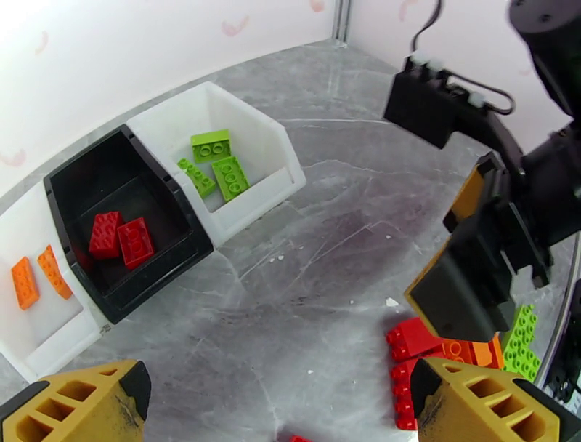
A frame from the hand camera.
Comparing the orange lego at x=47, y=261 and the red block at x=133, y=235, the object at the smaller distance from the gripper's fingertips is the red block.
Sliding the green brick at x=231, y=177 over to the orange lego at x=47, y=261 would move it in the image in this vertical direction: down.
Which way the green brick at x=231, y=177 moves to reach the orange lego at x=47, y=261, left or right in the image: left.
